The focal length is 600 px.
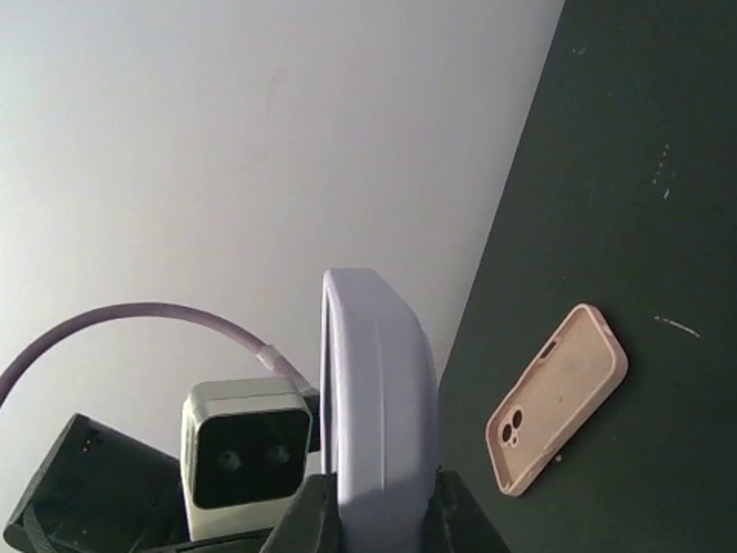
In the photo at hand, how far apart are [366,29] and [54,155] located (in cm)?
37.7

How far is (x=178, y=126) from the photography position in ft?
2.18

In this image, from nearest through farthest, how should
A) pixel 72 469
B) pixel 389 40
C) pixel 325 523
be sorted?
pixel 325 523 → pixel 72 469 → pixel 389 40

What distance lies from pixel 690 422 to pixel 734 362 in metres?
0.04

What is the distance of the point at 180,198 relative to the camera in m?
0.67

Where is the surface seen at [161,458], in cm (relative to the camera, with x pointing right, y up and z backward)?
(-10.0, -8.8, -28.4)

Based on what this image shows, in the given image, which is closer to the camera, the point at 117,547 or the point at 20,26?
the point at 117,547

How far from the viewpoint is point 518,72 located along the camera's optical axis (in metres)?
0.76

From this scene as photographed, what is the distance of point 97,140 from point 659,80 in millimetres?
545

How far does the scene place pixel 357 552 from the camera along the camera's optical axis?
0.08m

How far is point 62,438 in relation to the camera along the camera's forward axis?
0.886 ft

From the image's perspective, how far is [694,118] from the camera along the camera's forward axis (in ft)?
1.37

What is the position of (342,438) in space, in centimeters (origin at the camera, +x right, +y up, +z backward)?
(-0.3, -2.1, -7.6)

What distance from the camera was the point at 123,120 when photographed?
649 millimetres

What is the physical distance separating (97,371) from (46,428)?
0.08m

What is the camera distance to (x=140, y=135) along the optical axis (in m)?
0.65

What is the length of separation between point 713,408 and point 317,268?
0.47 m

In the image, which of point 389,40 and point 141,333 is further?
point 389,40

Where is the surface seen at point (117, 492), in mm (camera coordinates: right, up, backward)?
(-115, -99, -270)

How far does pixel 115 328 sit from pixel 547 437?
46.2cm

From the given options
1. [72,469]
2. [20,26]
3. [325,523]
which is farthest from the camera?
[20,26]

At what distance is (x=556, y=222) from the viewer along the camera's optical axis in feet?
1.79

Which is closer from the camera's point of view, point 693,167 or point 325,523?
point 325,523
